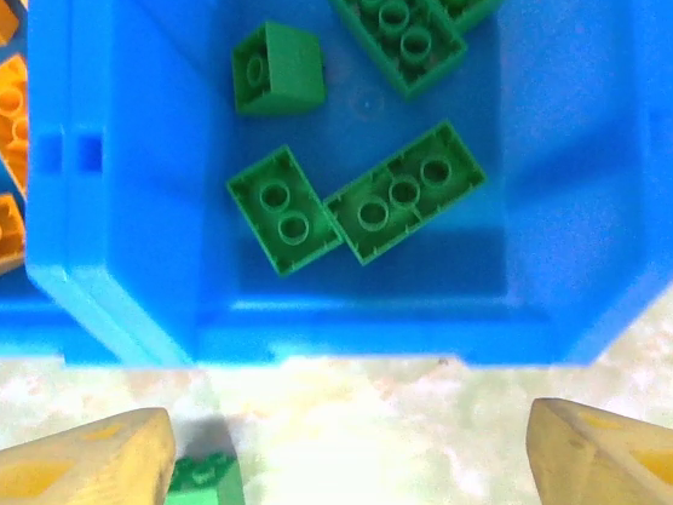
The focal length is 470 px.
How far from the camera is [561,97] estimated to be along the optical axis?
0.15m

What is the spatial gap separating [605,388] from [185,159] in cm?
20.8

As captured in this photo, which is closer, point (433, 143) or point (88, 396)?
point (433, 143)

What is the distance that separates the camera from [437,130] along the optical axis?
19.8cm

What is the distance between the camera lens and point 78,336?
178mm

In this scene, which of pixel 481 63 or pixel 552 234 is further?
pixel 481 63

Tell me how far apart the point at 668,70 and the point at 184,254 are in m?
0.15

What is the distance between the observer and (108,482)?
0.234 feet

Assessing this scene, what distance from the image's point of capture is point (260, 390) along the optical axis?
22.8cm

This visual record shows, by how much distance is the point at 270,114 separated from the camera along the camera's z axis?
223 millimetres

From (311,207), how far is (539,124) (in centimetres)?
9.6

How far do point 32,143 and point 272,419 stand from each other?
0.16 meters

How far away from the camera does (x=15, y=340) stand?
18.0cm

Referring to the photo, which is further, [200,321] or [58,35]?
[200,321]

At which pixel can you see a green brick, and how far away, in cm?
[206, 495], 19.7 cm

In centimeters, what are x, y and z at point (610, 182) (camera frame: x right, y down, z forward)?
(7.4, -1.9, 12.4)

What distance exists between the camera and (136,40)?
0.13 m

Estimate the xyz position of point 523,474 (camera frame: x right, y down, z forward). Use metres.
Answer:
(0.087, 0.102, 0.218)
